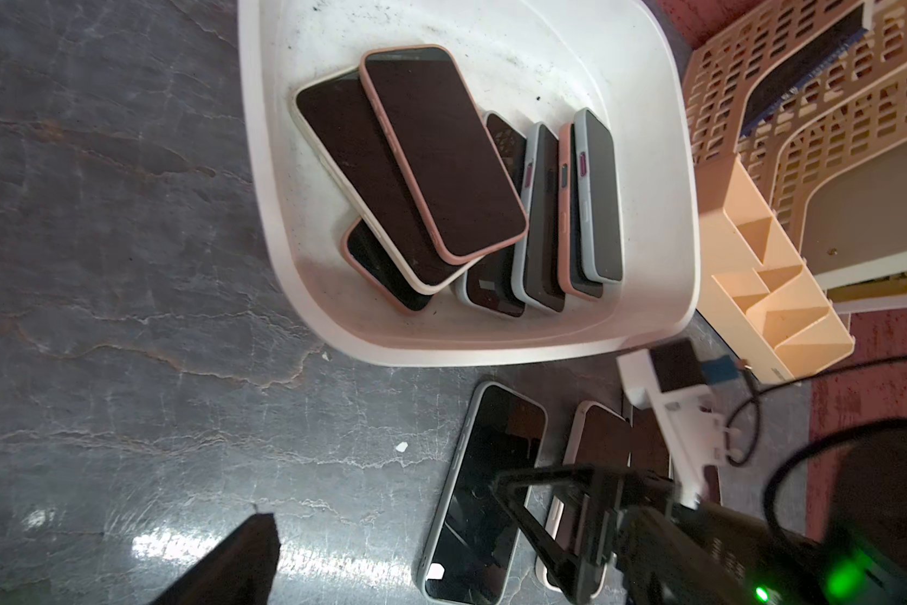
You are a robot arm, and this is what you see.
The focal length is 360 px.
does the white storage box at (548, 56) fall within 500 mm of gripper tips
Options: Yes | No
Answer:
Yes
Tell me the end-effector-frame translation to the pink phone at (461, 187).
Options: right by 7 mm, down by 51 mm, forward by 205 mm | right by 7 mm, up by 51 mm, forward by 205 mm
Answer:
right by 7 mm, up by 51 mm, forward by 205 mm
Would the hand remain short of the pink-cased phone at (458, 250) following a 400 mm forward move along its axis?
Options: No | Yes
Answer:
No
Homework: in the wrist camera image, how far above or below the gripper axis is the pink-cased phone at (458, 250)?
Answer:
Up by 18 mm.
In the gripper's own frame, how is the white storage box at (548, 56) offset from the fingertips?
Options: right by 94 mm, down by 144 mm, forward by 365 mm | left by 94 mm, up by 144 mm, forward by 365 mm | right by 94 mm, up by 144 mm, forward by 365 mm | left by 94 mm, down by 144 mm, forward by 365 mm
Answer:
right by 94 mm, up by 144 mm, forward by 365 mm
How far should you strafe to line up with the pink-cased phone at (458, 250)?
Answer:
Right by 4 mm.
